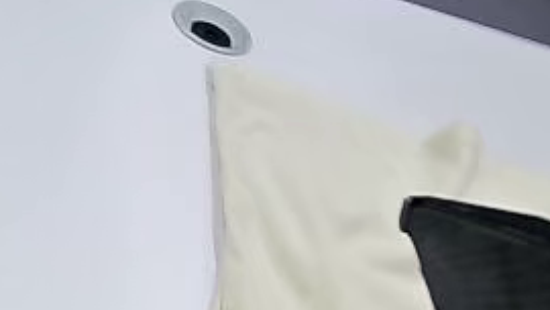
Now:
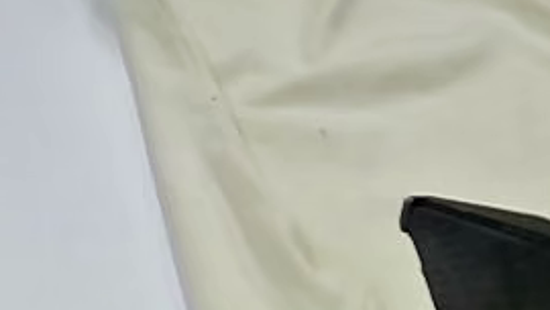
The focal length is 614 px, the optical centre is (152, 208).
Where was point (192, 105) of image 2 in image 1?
[322, 252]
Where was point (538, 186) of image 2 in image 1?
out of view
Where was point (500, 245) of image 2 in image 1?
on the gripper
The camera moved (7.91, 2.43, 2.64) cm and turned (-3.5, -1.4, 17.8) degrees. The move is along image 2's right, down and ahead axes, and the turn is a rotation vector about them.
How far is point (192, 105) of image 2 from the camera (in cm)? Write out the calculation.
Match in image 1: (322, 252)
Lens distortion: small
With the camera's turn undone = (322, 252) rotated by (3.5, 1.4, -17.8) degrees = (338, 158)
Disparity in x = 338 - 192 = 146 px
Pixels from centre = 338 - 152 = 186 px
Depth = (focal length * move right - pixels from centre * move ahead) / disparity = (614 * 7.91 - 186 * 2.64) / 146 = (4856.74 - 491.04) / 146 = 4365.7 / 146 = 29.9 cm
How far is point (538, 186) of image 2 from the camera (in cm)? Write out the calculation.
Match in image 1: out of view, so can't triangulate
Depth by eye: about 28.4 cm
